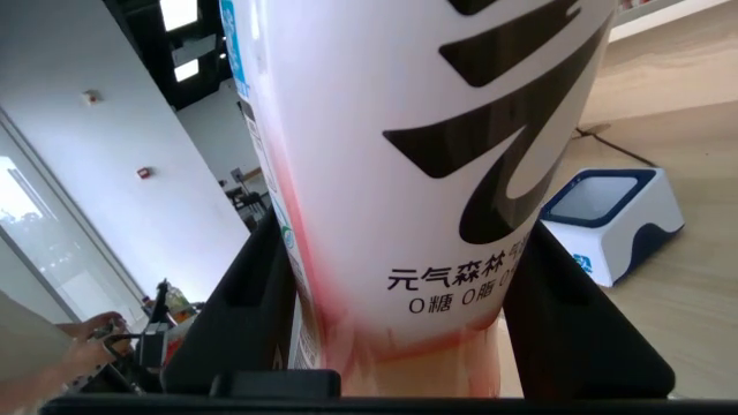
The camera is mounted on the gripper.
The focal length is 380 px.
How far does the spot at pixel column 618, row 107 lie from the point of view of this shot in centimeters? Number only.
70.3

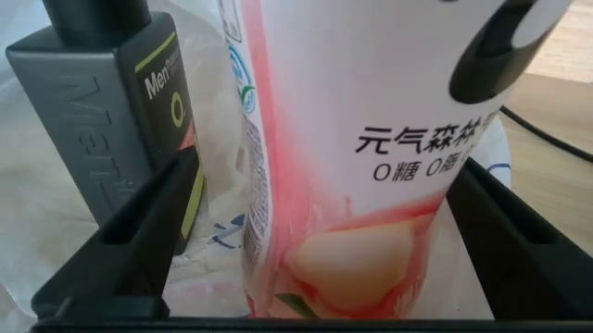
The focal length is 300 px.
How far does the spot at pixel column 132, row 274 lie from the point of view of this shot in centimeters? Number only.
6.9

